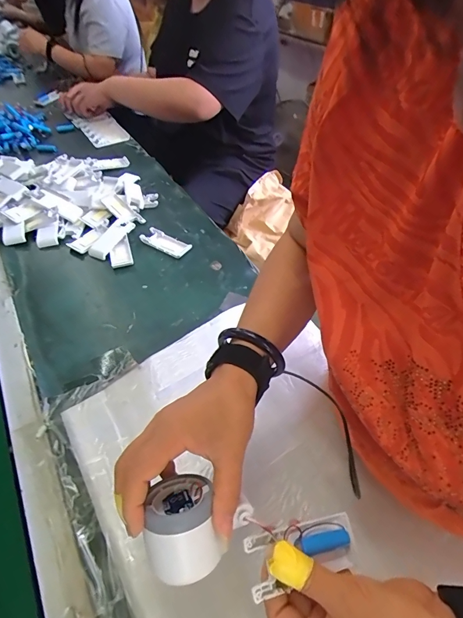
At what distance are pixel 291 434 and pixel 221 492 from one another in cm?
20.4

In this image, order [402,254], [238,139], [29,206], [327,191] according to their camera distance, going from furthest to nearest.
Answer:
[238,139], [29,206], [327,191], [402,254]

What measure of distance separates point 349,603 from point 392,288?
0.204 m

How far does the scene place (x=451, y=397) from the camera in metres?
0.220

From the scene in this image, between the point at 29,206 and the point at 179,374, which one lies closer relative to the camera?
the point at 179,374

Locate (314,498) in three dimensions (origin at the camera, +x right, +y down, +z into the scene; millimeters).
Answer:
(93, 212, 406)

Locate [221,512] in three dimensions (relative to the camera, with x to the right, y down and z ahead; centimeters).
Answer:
(-0.7, 14.7, 26.3)

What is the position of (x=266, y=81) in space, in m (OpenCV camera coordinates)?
(0.105, -0.691, 1.103)

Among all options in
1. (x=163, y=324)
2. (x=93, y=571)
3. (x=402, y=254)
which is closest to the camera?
(x=402, y=254)

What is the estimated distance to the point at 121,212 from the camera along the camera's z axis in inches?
29.96

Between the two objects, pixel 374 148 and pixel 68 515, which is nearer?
pixel 374 148

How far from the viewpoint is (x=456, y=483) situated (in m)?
0.227

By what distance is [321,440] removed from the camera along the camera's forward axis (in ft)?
1.457

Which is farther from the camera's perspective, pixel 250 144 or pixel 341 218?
pixel 250 144

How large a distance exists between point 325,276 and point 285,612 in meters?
0.247

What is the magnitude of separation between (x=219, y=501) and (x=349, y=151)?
25.8 cm

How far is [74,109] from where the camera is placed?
1109mm

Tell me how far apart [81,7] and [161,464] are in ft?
5.901

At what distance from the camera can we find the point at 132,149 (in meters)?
1.005

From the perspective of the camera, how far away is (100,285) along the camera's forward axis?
0.646 m

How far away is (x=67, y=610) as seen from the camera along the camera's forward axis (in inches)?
13.55

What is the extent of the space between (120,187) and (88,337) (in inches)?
16.51

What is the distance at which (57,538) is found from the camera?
1.258ft
